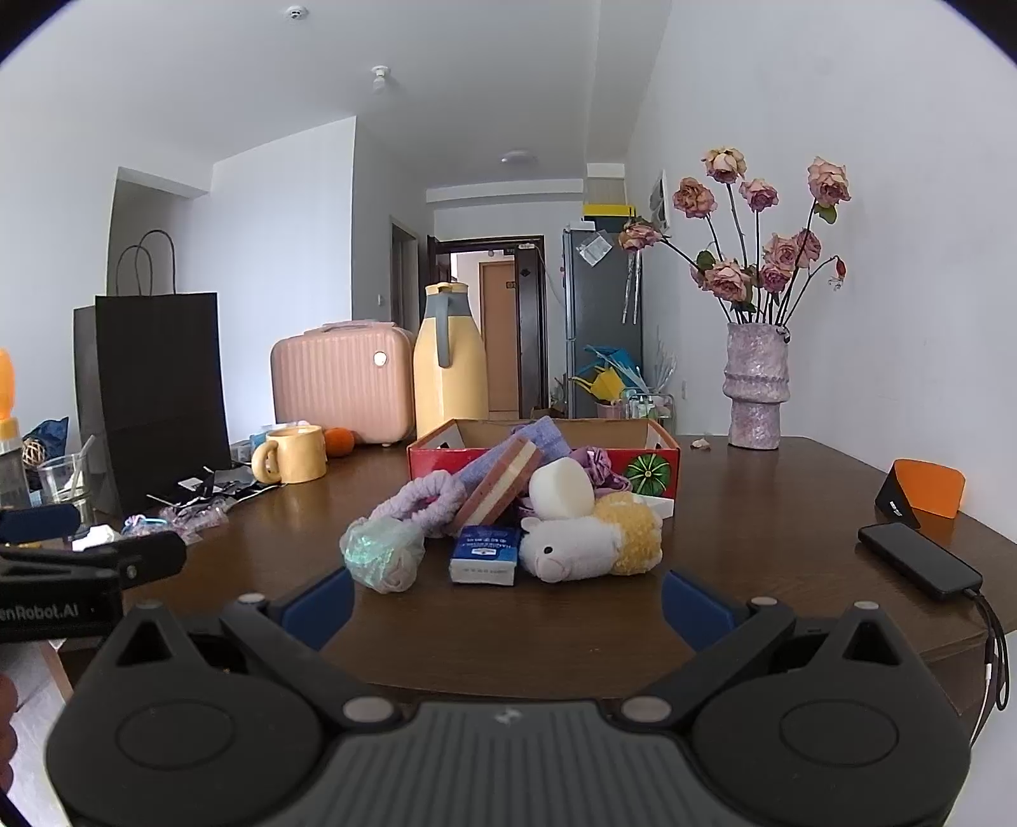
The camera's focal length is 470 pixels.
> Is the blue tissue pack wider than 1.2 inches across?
yes
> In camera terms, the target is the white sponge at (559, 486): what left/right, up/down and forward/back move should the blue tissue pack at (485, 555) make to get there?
right by 2.5 inches; up by 2.1 inches; forward by 1.5 inches
